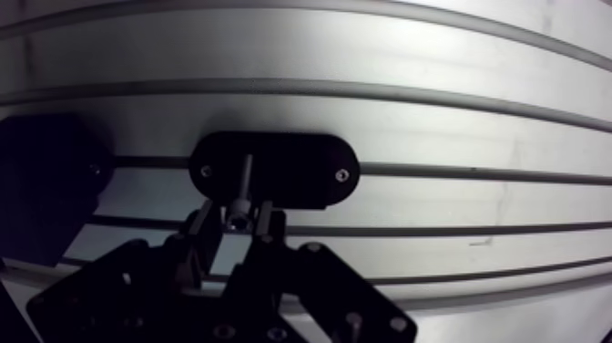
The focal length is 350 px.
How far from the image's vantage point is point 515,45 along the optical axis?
17.9cm

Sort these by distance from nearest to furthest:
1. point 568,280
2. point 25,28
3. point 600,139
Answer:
1. point 25,28
2. point 600,139
3. point 568,280

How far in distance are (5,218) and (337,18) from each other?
0.226 m

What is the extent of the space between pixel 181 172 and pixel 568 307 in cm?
41.8

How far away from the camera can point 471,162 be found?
21.8 cm

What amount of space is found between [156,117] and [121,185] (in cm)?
6.1

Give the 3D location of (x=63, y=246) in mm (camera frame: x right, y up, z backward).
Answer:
(-150, -41, -179)

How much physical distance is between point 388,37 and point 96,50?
175 mm

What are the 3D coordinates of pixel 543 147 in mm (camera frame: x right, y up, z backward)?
(179, 25, -213)

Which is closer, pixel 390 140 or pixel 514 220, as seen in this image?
pixel 390 140

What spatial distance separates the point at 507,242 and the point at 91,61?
338 mm

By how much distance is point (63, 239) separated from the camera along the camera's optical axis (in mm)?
179

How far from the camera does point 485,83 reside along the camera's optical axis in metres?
0.192

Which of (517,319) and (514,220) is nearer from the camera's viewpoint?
(514,220)

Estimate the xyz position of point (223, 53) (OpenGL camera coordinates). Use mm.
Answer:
(-44, 71, -183)

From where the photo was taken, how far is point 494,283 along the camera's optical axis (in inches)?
10.98

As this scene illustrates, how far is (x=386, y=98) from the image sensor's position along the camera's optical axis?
0.202 m

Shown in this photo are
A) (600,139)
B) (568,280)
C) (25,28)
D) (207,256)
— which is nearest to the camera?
(207,256)

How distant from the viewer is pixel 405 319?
92mm

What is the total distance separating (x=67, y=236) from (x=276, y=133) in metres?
0.151

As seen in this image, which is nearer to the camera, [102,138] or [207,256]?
[207,256]

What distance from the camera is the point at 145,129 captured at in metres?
0.203

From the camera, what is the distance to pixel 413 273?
0.868 feet
